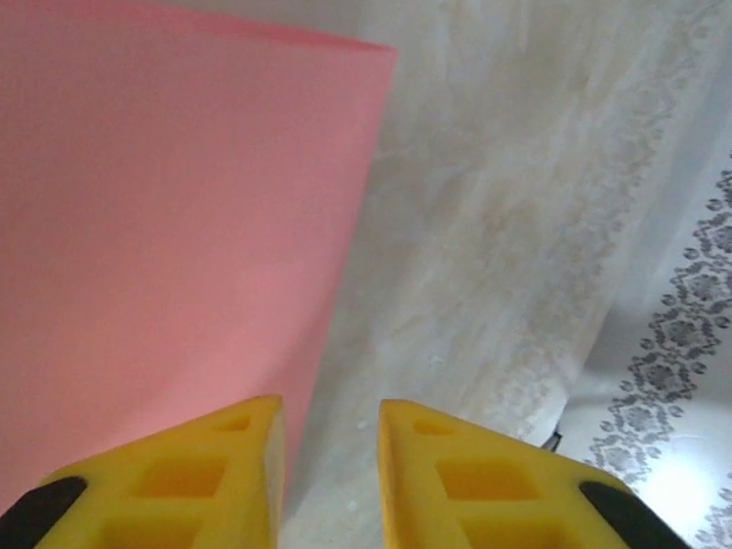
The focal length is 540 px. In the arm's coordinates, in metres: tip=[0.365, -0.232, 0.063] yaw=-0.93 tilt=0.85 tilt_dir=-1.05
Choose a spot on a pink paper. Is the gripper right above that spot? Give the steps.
Pink paper: pixel (131, 175)
Where the gripper would land: (179, 312)
Error right in the picture: about -0.005 m
Error up in the picture: about 0.036 m
Picture right, in the arm's axes = (cos(yaw), sin(yaw)) = (cos(-0.93), sin(-0.93)) = (0.598, -0.802)
Picture up, in the arm's axes = (-sin(yaw), cos(yaw)) = (0.802, 0.598)
Move = error right * picture right + error up * picture up = -0.005 * (0.598, -0.802) + 0.036 * (0.802, 0.598) = (0.026, 0.026) m
New position = tip + move = (0.365, -0.232) + (0.026, 0.026) = (0.391, -0.206) m
Distance to move = sqrt(0.026^2 + 0.026^2) = 0.037 m
Lined up (within 0.02 m)? 0.037 >= 0.02, so no
